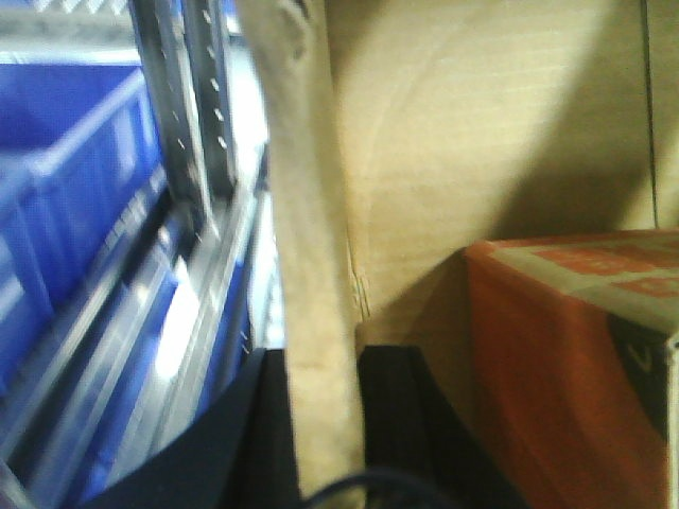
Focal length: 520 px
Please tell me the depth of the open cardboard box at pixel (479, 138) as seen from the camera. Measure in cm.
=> About 23.6 centimeters.
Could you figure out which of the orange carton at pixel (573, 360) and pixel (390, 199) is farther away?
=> Pixel (390, 199).
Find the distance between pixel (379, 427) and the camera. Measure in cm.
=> About 8.0 centimeters.
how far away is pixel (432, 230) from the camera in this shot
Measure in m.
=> About 0.241 meters.
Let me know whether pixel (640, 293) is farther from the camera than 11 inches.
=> No.
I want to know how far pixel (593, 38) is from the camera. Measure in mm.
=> About 233 millimeters.
